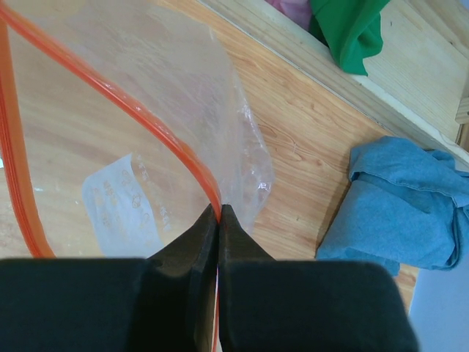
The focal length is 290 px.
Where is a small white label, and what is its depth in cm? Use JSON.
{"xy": [118, 207], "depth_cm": 32.5}
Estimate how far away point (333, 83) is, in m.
0.407
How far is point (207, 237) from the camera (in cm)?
9.7
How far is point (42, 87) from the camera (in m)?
0.294
